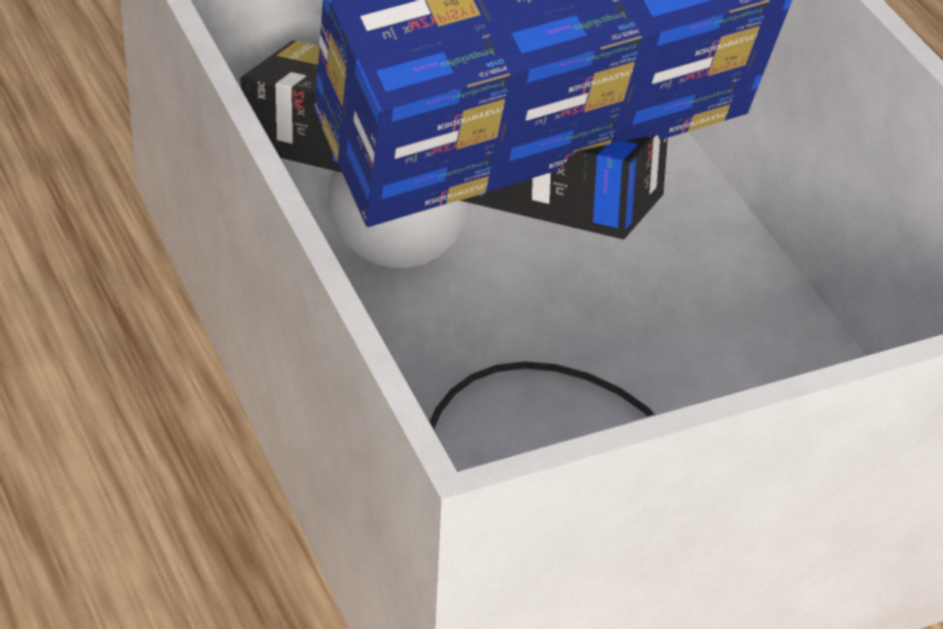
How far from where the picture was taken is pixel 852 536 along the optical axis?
83.0 cm

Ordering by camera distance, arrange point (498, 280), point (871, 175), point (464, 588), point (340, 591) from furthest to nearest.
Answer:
point (498, 280)
point (871, 175)
point (340, 591)
point (464, 588)

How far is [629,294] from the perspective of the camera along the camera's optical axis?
104.3 centimetres

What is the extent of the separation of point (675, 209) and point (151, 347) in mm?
281

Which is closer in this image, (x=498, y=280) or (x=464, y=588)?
(x=464, y=588)

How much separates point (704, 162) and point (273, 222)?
1.156ft

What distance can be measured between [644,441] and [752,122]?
371 mm

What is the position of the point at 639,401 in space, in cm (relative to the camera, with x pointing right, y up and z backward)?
(7.9, -4.1, -98.3)

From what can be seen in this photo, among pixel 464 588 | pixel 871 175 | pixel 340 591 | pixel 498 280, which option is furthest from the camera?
pixel 498 280

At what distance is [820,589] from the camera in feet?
2.77

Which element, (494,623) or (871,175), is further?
(871,175)

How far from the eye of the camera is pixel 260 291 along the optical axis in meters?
0.89

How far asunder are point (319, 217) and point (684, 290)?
0.620 ft

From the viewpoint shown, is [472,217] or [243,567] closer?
[243,567]

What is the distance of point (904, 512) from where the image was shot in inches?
32.82

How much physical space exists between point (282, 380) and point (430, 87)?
0.14 metres

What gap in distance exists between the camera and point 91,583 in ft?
2.95

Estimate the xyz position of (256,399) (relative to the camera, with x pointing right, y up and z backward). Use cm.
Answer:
(-9.6, -3.8, -94.6)

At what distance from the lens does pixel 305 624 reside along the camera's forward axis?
34.89 inches

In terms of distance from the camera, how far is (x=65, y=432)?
96.2cm

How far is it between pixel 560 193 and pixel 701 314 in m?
0.14

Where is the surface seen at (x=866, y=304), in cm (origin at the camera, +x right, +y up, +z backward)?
(18.8, 0.5, -100.5)

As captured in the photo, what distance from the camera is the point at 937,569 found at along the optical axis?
87.2cm
